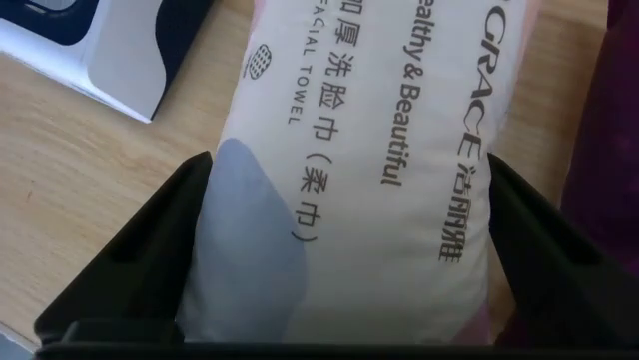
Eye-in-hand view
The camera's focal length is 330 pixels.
dark purple package visible = yes
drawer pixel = not found
camera proximity the spot at (x=379, y=187) vs the spot at (x=97, y=20) = the spot at (x=379, y=187)
soft white pack position in the image = (x=369, y=120)
